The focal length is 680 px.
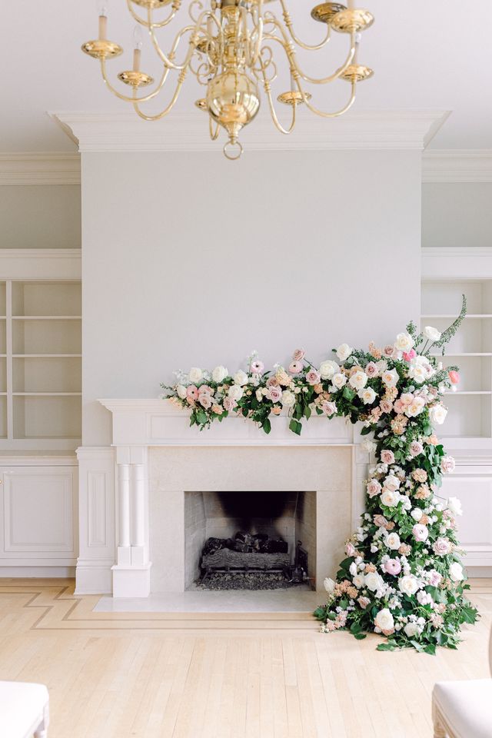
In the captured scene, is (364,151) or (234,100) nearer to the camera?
(234,100)

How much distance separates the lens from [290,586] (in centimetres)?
459

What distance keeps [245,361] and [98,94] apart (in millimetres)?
1830

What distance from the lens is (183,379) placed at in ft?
14.1

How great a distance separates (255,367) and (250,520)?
1392mm

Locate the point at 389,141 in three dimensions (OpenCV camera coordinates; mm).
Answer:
(928, -1470, 4398)

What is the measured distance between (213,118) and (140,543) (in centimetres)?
317

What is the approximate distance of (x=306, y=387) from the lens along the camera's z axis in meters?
4.16

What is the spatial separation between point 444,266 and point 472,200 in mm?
752

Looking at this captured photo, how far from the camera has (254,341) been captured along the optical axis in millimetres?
4426

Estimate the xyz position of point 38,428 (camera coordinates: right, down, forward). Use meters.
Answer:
(-1.61, 0.46, 5.29)

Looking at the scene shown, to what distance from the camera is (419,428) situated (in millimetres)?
4090

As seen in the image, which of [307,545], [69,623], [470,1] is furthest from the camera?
[307,545]

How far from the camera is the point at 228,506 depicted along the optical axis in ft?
16.4

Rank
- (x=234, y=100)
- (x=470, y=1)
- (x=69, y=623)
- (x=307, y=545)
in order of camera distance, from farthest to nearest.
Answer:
(x=307, y=545) → (x=69, y=623) → (x=470, y=1) → (x=234, y=100)

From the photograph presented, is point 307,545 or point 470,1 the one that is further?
point 307,545

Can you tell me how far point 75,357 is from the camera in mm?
5188

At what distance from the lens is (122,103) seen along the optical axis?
412 centimetres

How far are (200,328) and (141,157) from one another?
1.18 m

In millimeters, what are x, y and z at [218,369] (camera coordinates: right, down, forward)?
(-169, 2, 4211)

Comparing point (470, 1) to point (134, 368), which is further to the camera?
point (134, 368)

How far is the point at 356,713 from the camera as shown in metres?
2.88

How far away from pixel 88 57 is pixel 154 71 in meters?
0.43
